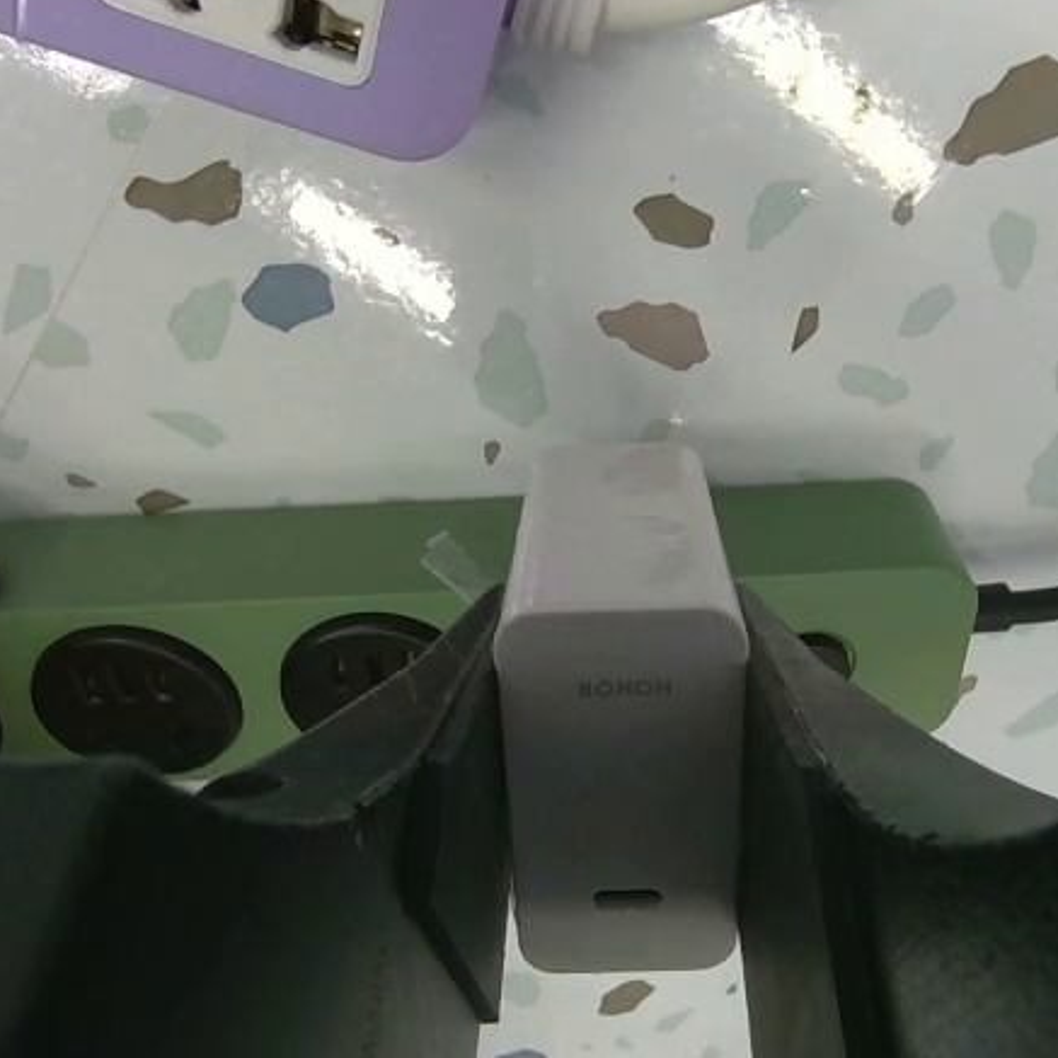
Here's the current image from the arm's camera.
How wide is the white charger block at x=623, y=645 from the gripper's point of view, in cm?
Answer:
2.8 cm
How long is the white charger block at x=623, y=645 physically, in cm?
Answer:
7.2 cm
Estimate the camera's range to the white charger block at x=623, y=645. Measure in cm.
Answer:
10.8 cm
